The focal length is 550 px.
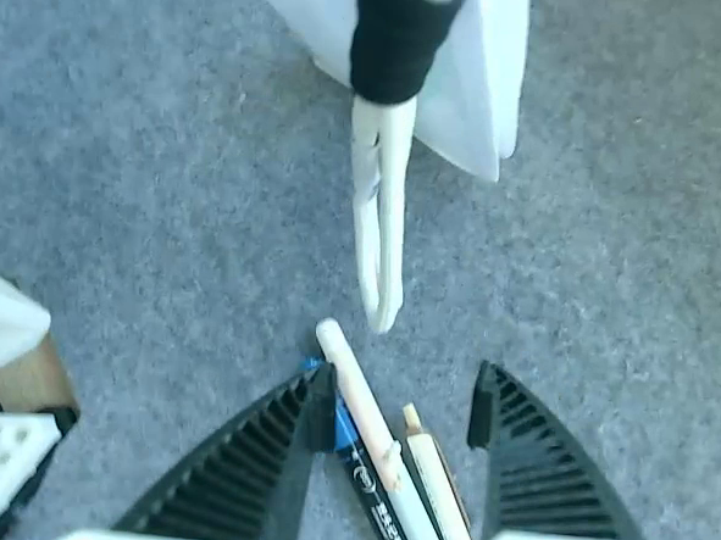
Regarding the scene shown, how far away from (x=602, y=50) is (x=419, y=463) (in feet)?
0.855

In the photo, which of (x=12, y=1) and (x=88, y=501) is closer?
(x=88, y=501)

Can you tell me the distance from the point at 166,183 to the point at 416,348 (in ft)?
0.475

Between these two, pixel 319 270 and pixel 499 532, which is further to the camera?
pixel 319 270

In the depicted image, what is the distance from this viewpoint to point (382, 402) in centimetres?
25.1

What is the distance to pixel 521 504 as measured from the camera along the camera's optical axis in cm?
8.4

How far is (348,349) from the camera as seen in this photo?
0.814ft

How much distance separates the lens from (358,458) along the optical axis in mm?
234

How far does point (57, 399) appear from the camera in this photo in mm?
235

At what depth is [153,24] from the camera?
298mm

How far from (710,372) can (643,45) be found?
0.196m

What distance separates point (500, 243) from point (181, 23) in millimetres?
206

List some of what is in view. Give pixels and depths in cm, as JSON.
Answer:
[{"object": "pens", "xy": [432, 480], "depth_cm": 23.6}]

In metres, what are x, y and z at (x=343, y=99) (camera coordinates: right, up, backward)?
(-0.009, 0.092, -0.296)

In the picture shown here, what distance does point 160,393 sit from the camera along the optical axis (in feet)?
0.793

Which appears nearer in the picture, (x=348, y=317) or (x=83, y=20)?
(x=348, y=317)

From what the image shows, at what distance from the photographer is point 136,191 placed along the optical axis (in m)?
0.268

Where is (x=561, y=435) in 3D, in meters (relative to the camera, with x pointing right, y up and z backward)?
(0.037, -0.031, -0.100)
